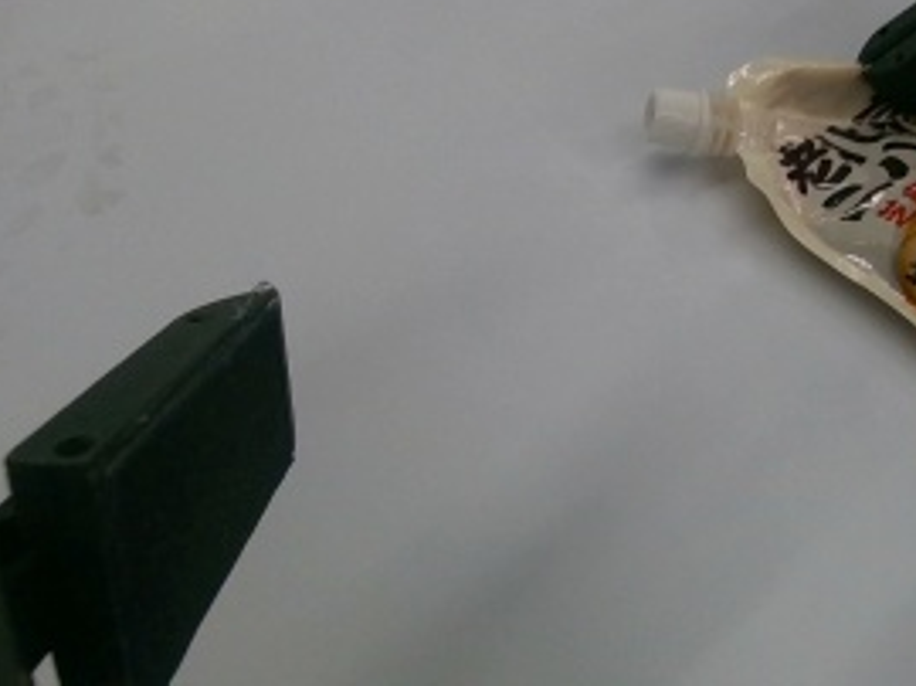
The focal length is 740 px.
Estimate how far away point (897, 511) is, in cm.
16.4
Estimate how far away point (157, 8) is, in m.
0.310
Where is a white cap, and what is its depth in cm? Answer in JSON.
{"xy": [680, 123], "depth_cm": 23.1}
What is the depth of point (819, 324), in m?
0.198
